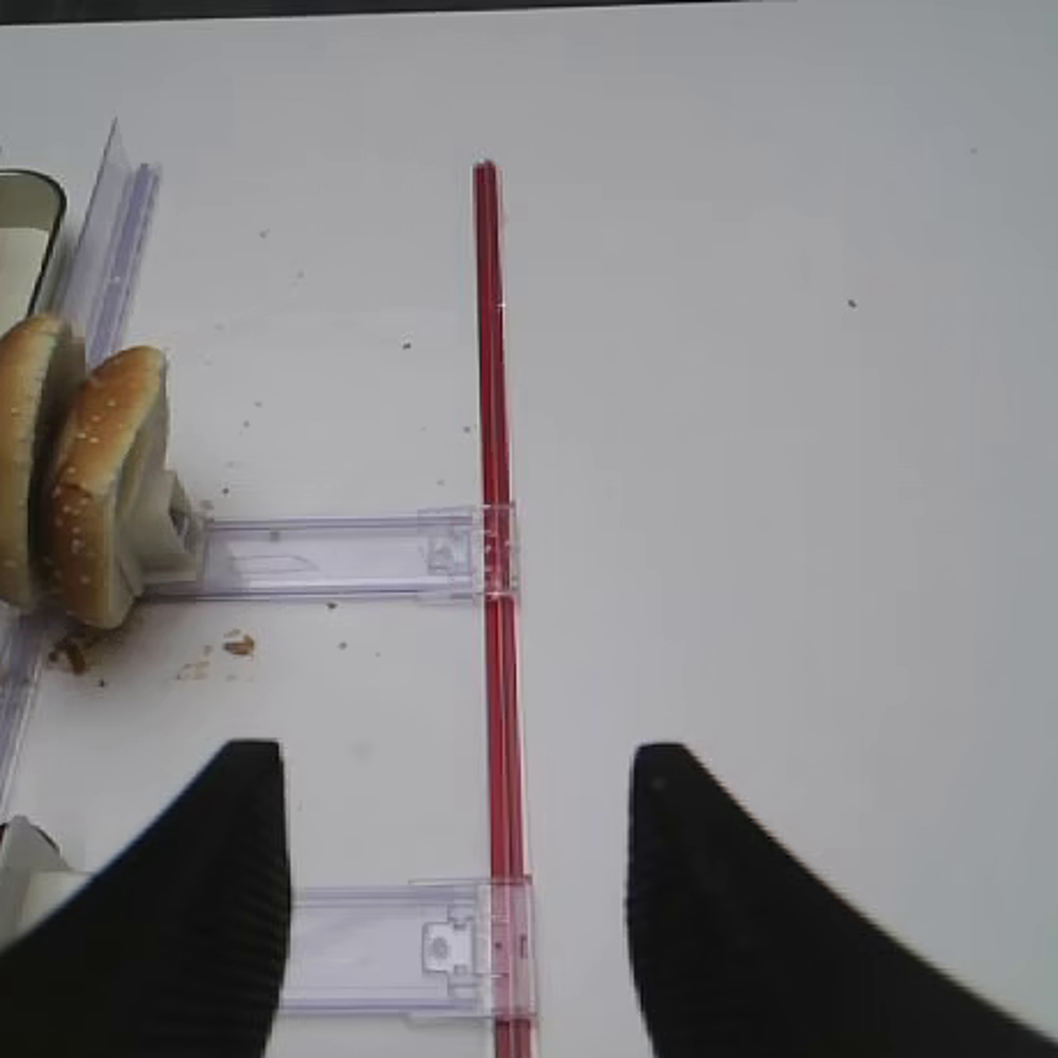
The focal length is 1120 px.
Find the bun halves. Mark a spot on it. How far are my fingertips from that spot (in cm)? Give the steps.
Where the fingertips would meet: pixel (458, 829), depth ~ 11.9 cm
Bun halves: pixel (61, 478), depth ~ 31.4 cm
Ahead = object depth - fingertip depth = 31.4 - 11.9 = 19.5 cm
Right of the fingertips ~ -11.1 cm
Down from the fingertips ~ -4.4 cm
Total distance = sqrt(ahead**2 + right**2 + down**2) = sqrt(19.5**2 + (-11.1)**2 + (-4.4)**2) = 22.9 cm
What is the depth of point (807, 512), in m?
0.394
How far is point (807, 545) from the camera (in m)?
0.385
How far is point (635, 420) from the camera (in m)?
0.421
